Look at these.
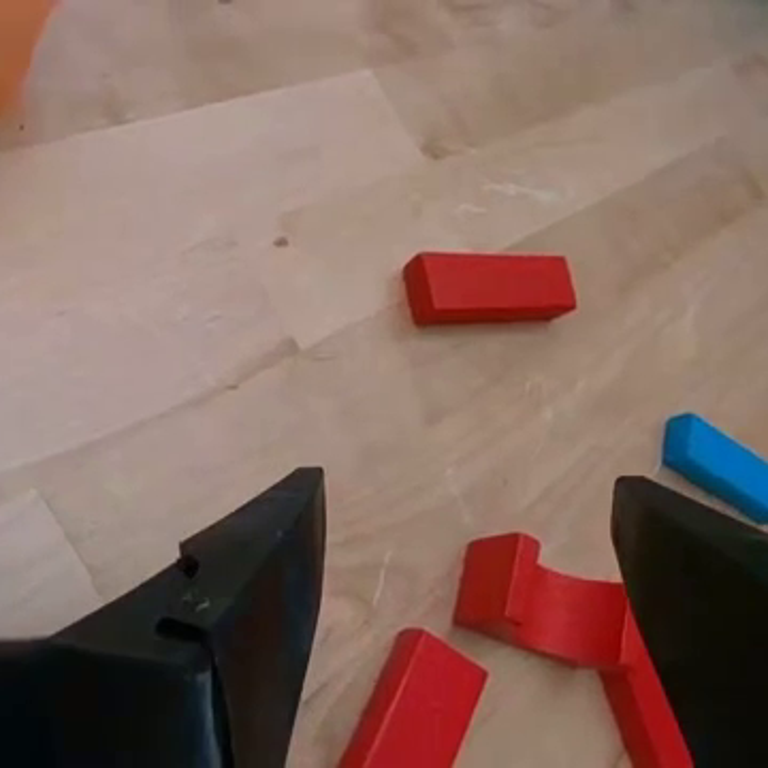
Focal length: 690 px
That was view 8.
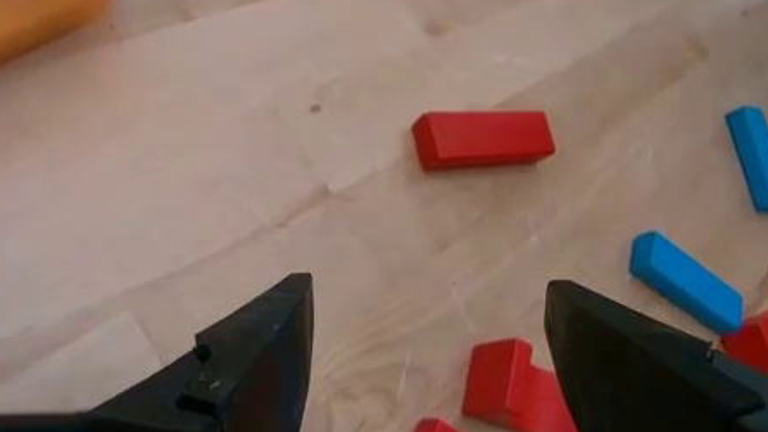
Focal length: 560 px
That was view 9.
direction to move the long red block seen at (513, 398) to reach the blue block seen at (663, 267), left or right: right
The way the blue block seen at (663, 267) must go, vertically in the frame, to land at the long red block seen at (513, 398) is down.
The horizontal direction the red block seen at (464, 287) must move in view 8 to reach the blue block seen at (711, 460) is right.
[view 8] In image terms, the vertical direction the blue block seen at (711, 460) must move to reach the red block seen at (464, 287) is up.
